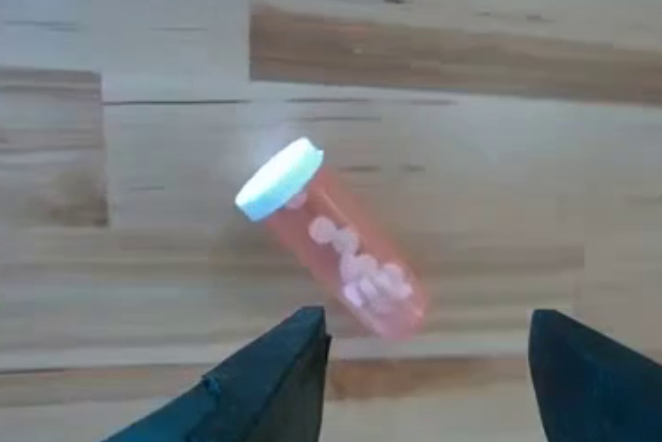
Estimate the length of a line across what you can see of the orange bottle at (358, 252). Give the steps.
True size ≈ 6.7 cm
Edge pixels: (263, 165), (424, 313)
Size in the image = √((424 − 263)² + (313 − 165)²) = 219 px
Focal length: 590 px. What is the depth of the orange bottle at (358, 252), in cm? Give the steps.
Depth = focal length × true size ÷ size in the image = 590 × 6.7 ÷ 219 = 18.1 cm
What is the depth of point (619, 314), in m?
0.209
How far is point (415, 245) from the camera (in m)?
0.187
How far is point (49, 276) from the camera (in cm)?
16.7
